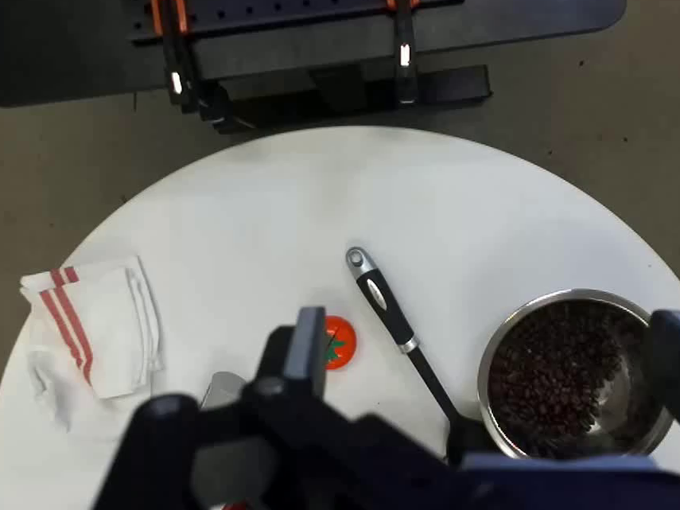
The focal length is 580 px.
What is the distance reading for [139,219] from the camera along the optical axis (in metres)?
0.69

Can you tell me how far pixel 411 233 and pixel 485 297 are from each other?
0.366ft

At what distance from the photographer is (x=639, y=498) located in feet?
0.29

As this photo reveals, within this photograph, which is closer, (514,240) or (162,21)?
(162,21)

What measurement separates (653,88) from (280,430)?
1412 millimetres

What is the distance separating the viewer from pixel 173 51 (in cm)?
52.6

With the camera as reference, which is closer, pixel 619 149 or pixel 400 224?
pixel 400 224

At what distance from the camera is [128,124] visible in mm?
1469

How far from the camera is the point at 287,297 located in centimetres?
68.0

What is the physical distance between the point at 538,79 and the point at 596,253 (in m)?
0.78

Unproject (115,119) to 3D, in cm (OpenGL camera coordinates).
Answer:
(-54.8, 33.2, -147.3)

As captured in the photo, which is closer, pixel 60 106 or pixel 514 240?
pixel 514 240

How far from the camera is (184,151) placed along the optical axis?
1.45 meters

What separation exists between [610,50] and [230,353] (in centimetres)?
108.5

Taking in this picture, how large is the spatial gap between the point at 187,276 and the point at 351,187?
217 mm

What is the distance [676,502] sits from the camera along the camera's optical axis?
8.5cm

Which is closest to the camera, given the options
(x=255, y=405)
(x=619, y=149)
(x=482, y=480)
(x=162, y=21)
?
(x=482, y=480)

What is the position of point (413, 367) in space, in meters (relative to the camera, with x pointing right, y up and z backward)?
(0.085, -0.131, -0.672)

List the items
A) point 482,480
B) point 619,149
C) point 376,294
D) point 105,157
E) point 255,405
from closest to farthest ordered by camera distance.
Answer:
point 482,480, point 255,405, point 376,294, point 619,149, point 105,157

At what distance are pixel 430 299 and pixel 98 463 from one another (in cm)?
44.9

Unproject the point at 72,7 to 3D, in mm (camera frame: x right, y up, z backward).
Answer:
(-250, 232, -568)

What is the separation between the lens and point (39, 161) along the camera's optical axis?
4.985 ft

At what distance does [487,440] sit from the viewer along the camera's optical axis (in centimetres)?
64.7
